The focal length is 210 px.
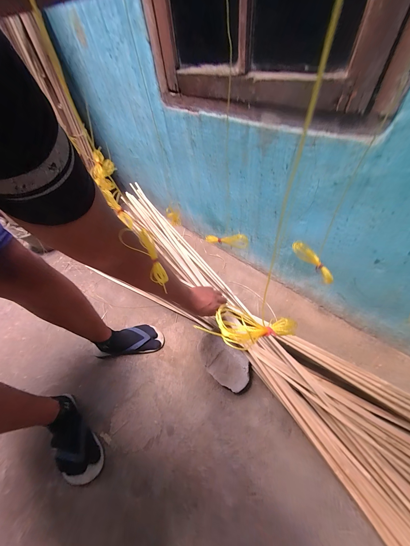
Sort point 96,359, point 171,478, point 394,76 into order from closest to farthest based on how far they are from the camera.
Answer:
1. point 394,76
2. point 171,478
3. point 96,359

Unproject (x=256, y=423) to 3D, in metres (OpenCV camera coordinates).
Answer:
(0.162, 0.470, 0.646)

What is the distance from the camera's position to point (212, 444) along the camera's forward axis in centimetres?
63.1

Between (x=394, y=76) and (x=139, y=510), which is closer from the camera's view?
(x=394, y=76)

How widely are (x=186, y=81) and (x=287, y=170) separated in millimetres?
395

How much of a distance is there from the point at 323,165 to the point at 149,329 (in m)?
0.796

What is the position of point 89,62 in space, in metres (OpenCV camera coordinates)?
(-0.453, -0.822, 0.810)

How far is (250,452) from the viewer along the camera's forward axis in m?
0.608

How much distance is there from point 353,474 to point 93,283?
1161 mm

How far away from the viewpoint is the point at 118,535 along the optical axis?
0.540m

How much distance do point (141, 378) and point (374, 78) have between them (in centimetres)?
103.6

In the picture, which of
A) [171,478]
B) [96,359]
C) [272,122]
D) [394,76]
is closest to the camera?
[394,76]

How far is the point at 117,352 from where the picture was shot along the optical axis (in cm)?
78.8

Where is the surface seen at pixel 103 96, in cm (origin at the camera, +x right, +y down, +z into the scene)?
(-44.1, -76.4, 89.5)

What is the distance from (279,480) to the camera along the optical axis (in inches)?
22.21

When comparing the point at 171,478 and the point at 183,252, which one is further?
the point at 183,252

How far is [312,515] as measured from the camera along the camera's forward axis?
52.1 cm

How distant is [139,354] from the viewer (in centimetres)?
81.3

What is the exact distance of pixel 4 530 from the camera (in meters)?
0.559

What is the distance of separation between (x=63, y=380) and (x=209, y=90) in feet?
3.601

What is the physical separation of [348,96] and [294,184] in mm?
212

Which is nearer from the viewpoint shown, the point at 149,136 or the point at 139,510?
the point at 139,510

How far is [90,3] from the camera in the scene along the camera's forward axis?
634mm
